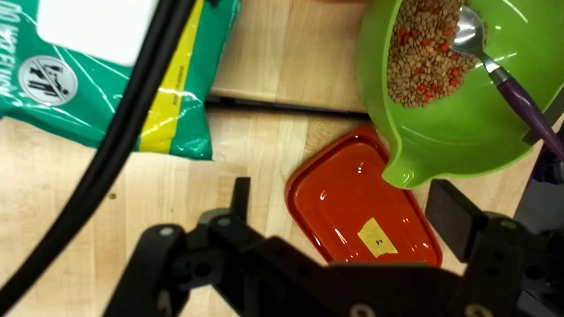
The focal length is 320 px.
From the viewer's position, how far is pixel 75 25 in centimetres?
18.9

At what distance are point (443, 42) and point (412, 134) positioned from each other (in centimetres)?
8.7

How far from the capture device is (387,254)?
1.226 ft

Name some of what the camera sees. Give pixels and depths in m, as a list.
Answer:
- spoon (513, 93): 0.266 m
- red lid (348, 194): 0.332 m
- green bowl (462, 137): 0.303 m

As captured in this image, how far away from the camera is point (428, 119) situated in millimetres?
318

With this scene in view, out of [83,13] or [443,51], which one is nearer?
[83,13]

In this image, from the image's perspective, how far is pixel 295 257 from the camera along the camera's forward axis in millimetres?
90

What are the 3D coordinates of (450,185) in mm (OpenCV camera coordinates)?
(78, 12, 149)

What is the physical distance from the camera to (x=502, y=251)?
9.3cm

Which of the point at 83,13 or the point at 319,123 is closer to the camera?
the point at 83,13

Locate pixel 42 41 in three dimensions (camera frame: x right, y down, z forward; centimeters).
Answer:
(-13.9, -6.8, 18.8)

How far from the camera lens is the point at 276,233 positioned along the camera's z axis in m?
0.338

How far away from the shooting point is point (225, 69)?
268 millimetres

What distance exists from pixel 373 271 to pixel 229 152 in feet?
0.713

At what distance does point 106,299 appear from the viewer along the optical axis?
1.034 feet

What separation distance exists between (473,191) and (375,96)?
25.0 centimetres

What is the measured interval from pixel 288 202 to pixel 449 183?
186 millimetres

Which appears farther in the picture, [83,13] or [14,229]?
[14,229]
